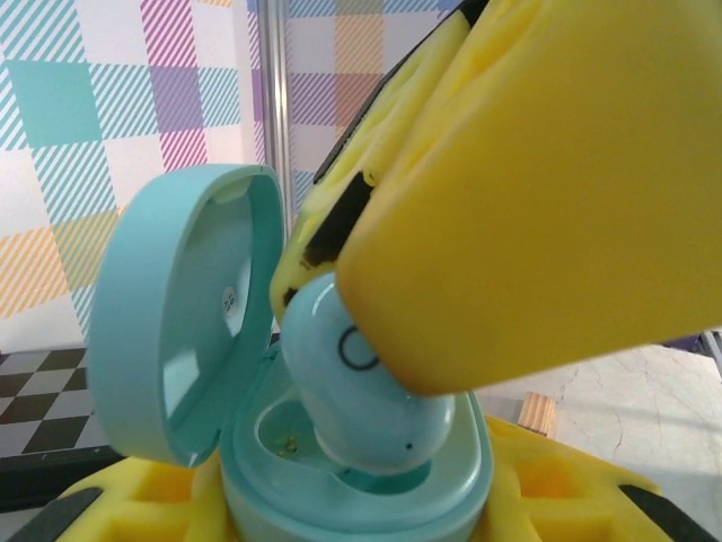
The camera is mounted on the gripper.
Q: At what distance from the camera does the point at 140,79 appear? Answer in mm.
A: 587
Q: How far off is the pale blue earbud located at 361,378 from whoever took this picture? Answer in mm.
A: 50
Q: Which of the two, the point at 68,139 or the point at 392,369, is further from the camera?
A: point at 68,139
Q: I'm trying to tell which is farther from the camera, the point at 20,446 or the point at 352,248.
A: point at 20,446
